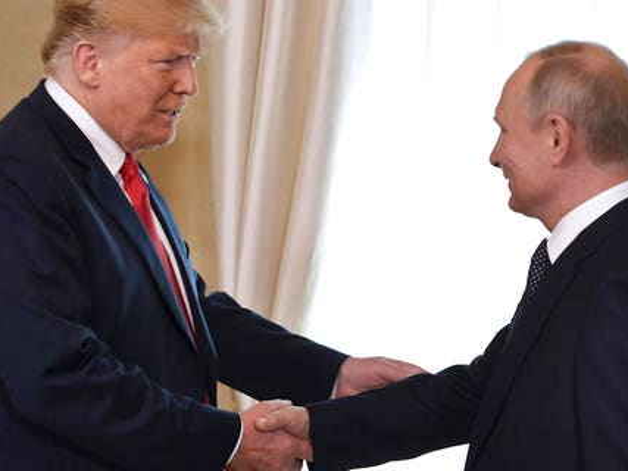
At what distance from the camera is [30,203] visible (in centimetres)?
225

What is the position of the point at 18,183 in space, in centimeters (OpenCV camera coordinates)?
(-49, -9, 226)

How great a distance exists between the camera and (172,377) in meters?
2.49

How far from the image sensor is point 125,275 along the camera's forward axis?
2.35m

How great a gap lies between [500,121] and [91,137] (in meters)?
0.76

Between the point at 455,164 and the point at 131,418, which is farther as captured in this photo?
the point at 455,164

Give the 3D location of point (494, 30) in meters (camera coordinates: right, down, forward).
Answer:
(0.48, -0.54, 3.53)

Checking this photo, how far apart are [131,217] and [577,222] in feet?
2.63

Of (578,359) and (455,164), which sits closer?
(578,359)

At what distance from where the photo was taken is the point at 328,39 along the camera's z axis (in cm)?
364

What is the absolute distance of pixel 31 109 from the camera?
2429 mm

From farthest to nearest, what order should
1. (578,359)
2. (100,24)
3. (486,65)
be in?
1. (486,65)
2. (100,24)
3. (578,359)

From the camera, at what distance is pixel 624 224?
2.11 metres

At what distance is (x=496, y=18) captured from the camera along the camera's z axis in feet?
11.6

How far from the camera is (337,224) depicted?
3757 mm

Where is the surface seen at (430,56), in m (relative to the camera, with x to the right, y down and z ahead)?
(0.31, -0.48, 3.62)

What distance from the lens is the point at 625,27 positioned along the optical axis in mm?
3380

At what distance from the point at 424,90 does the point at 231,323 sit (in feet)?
3.07

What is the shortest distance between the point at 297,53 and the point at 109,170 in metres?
1.37

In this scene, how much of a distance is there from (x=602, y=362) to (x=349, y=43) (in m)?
1.87

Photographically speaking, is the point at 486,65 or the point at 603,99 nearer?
the point at 603,99

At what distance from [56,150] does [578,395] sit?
1.00 metres

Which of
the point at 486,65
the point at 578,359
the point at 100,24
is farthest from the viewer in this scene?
the point at 486,65
